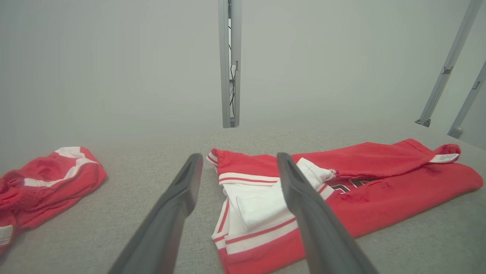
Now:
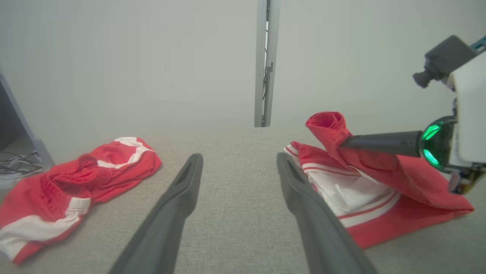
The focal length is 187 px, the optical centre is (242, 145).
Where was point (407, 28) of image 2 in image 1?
[366, 26]
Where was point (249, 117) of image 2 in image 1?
[217, 118]
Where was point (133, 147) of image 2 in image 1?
[74, 159]
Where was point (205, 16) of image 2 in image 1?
[161, 11]
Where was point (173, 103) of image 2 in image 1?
[132, 105]
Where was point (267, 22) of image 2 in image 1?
[229, 19]
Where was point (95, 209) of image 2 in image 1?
[22, 236]
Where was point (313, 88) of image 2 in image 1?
[280, 86]
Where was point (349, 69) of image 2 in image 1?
[313, 67]
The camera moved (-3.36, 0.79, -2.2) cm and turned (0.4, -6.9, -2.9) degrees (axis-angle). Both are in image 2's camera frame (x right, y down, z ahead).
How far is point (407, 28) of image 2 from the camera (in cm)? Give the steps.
Same point in image 1: (366, 26)
Lens distortion: too large to triangulate
Depth by eye ~ 64.5 cm
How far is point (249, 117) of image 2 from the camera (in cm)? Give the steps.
Same point in image 1: (217, 118)
Lens distortion: small
Without the rotation = (217, 118) rotated by (-0.4, 6.9, 2.9) degrees = (241, 119)
Shift in x = 241 - 249 = -8 px, too small to triangulate
Depth by eye ~ 78.2 cm
